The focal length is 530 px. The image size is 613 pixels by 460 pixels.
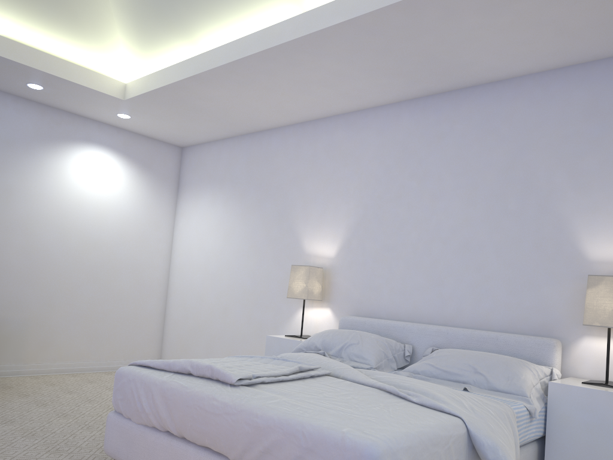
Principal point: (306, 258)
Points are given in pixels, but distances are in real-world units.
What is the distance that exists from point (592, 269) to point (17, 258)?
4.59 meters

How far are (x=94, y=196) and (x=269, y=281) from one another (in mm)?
2009

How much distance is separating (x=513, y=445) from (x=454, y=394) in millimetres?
344

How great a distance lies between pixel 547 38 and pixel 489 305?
1627mm

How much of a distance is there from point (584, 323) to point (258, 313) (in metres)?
2.85

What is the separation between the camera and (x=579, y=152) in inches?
126

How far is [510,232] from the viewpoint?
3.43 metres

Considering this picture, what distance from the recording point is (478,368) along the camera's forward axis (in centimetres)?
295

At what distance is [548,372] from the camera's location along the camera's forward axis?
296 centimetres

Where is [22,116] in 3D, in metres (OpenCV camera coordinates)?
(-2.56, -1.28, 4.79)

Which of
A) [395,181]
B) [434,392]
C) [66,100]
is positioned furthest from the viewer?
[66,100]

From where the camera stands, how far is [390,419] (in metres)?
1.97

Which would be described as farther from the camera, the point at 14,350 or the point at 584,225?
the point at 14,350

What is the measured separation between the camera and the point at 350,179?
437 centimetres

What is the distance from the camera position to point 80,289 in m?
5.21

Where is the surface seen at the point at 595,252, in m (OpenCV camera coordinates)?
(1.68, -0.04, 3.09)

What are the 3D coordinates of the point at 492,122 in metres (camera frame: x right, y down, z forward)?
(1.26, -0.92, 3.59)

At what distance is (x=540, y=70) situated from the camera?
340 centimetres

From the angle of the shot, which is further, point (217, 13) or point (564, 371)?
point (217, 13)

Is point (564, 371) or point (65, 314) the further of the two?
point (65, 314)

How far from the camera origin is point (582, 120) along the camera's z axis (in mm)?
3212

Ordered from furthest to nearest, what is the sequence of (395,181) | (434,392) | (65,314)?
1. (65,314)
2. (395,181)
3. (434,392)

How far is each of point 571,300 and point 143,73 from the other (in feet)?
12.5
